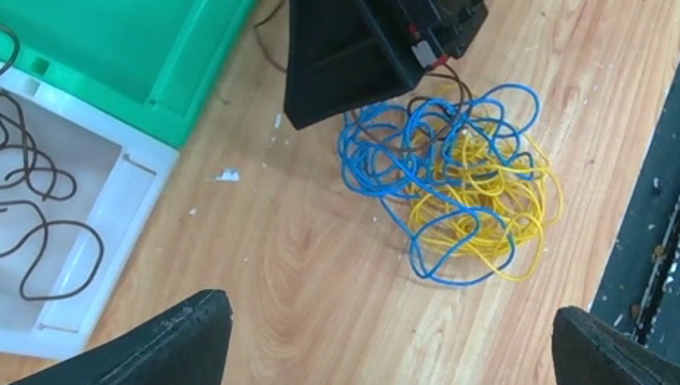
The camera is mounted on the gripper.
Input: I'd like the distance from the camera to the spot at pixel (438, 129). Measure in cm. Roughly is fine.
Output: The photo places the spot at pixel (438, 129) at a depth of 37 cm.
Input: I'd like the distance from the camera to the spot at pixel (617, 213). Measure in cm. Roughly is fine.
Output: The photo places the spot at pixel (617, 213) at a depth of 37 cm.
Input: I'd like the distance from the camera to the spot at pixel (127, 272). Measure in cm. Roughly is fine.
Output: The photo places the spot at pixel (127, 272) at a depth of 36 cm.
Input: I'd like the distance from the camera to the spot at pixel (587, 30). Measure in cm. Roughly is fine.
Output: The photo places the spot at pixel (587, 30) at a depth of 38 cm.
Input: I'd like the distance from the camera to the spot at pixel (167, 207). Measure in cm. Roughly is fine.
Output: The photo places the spot at pixel (167, 207) at a depth of 37 cm.
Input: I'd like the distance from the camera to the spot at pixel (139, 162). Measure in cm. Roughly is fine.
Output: The photo places the spot at pixel (139, 162) at a depth of 32 cm.
